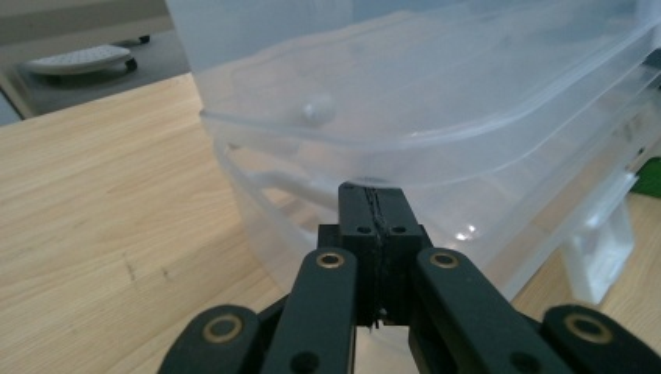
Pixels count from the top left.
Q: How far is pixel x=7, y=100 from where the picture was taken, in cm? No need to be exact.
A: It's roughly 107 centimeters from the lens.
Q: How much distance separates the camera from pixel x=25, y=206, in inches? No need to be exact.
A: It's about 12 inches away.
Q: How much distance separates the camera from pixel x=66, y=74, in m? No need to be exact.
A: Maybe 1.51 meters.
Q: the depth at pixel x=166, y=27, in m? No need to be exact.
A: Maybe 1.28 meters.
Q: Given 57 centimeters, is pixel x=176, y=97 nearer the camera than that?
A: yes
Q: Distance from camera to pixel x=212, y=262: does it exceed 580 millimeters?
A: no
